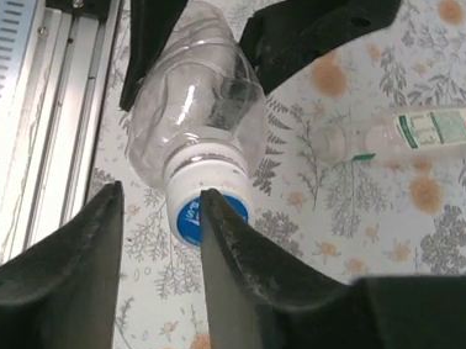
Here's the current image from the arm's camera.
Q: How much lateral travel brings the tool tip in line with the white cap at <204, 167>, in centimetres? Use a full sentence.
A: The TCP must translate sideways to align with the white cap at <204, 167>, by 1.4 cm right.
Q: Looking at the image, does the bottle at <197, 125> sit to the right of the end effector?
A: yes
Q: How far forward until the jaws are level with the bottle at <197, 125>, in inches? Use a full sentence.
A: The along-axis distance from the fingertips to the bottle at <197, 125> works out to 1.6 in.
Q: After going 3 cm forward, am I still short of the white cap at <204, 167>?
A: no
